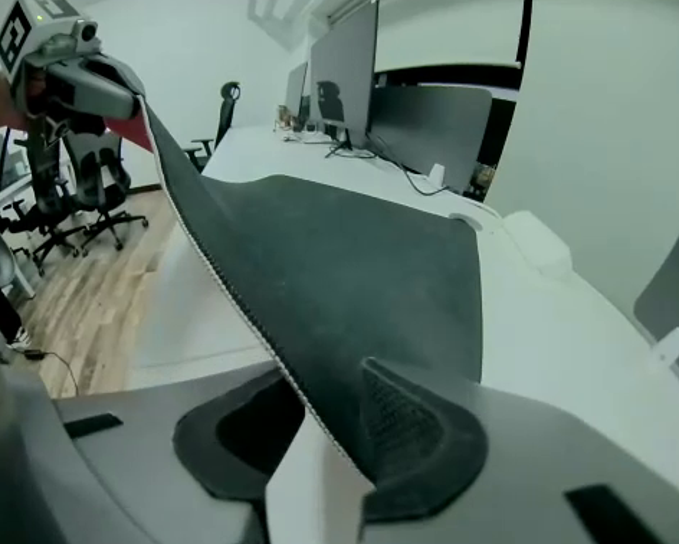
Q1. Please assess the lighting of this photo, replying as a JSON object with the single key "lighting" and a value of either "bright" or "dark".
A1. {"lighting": "bright"}

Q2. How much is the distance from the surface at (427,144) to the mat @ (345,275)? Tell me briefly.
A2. I'd say 20.5 inches.

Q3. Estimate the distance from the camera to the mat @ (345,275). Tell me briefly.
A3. Looks like 7.9 inches.

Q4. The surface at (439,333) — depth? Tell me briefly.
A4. Close to 6.4 inches.

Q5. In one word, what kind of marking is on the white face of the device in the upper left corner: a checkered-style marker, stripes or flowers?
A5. Marker

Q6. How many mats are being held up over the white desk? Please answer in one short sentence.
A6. One mat is being held up over the desk.

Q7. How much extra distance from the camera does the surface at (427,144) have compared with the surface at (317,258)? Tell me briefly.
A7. Depth difference is 11.6 inches.

